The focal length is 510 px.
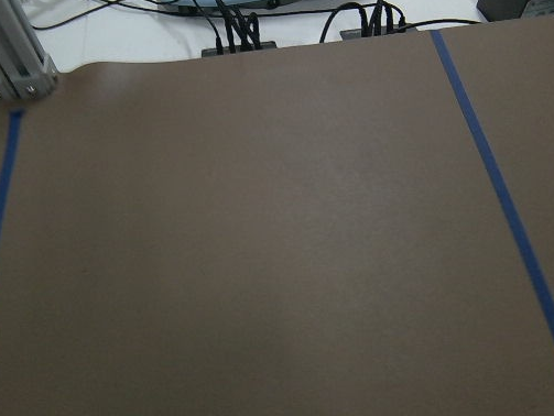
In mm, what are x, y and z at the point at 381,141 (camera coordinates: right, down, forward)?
(83, -53, 402)

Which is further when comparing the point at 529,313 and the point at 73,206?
the point at 73,206

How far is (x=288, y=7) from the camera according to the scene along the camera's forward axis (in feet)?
2.087

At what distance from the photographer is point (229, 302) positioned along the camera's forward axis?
1.167 feet

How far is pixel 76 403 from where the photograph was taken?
0.331 m

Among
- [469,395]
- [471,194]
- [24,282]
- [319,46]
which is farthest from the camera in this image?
[319,46]

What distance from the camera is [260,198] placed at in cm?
38.3

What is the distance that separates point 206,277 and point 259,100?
0.498 feet

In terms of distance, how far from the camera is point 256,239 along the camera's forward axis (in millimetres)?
372

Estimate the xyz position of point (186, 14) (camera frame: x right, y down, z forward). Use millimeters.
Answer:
(-116, -249, 641)

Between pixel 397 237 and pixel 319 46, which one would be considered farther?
pixel 319 46

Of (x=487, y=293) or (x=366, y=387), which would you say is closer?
(x=366, y=387)

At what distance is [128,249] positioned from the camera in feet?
1.208

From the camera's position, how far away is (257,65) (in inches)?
16.81

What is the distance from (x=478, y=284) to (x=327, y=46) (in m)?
0.228

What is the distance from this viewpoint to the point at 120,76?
42.2 cm

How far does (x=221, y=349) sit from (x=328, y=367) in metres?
0.072

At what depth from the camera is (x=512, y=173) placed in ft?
1.288

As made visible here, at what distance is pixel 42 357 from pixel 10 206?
0.116 m

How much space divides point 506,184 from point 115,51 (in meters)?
0.475

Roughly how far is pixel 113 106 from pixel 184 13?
285mm

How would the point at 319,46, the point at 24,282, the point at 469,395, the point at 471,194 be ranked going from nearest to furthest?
the point at 469,395
the point at 24,282
the point at 471,194
the point at 319,46

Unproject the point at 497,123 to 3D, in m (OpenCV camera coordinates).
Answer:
(0.176, -0.068, 0.408)
